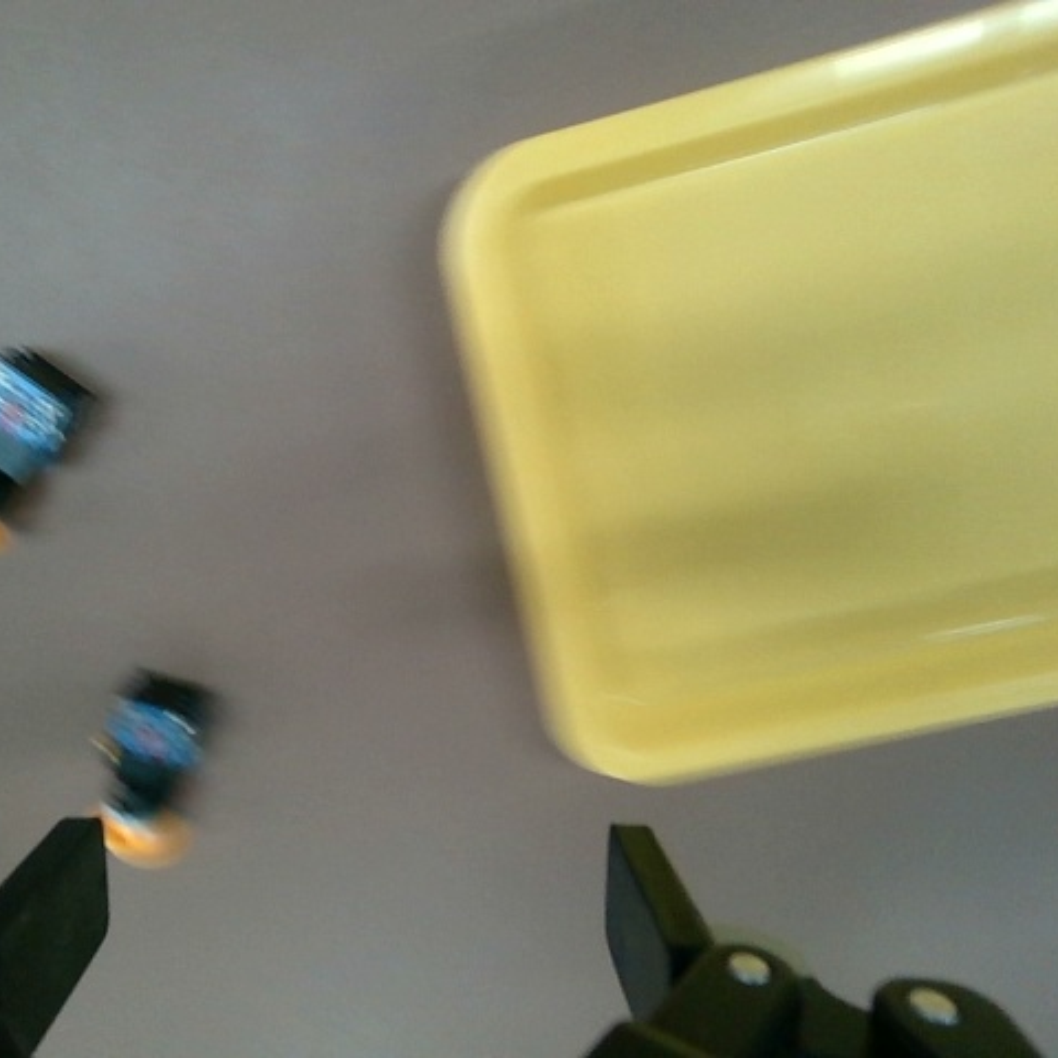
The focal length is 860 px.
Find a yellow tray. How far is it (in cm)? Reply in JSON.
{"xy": [814, 397], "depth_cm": 34.0}
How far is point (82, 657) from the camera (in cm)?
38.9
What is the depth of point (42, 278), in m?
0.336
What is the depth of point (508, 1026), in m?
0.449
